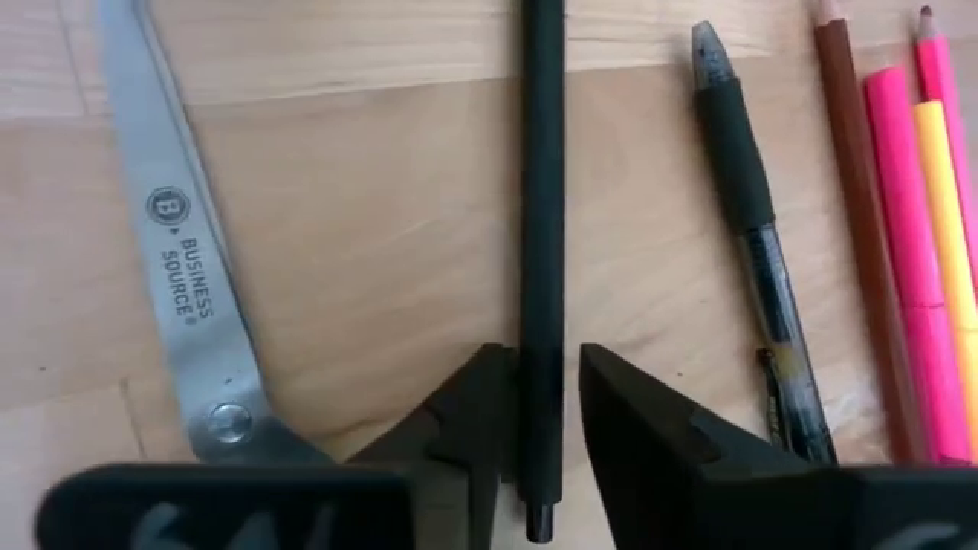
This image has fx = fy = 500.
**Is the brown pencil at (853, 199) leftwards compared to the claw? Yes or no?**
no

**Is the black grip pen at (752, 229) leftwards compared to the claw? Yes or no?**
no

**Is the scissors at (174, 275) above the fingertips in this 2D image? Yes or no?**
Yes.

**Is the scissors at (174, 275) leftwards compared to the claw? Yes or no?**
yes

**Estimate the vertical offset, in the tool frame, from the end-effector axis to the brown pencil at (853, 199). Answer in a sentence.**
The TCP, moving up or down in the gripper's frame to center on the brown pencil at (853, 199), needs to go 3.0 cm up.

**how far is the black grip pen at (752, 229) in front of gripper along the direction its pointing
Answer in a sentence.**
The along-axis distance from the fingertips to the black grip pen at (752, 229) works out to 1.3 cm.

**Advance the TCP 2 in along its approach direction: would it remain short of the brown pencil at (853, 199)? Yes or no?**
no

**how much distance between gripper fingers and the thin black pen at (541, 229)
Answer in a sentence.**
Distance from the claw tips to the thin black pen at (541, 229) is estimated at 3.2 cm.

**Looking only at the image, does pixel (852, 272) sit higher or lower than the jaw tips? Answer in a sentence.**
Pixel (852, 272) is higher in the image.

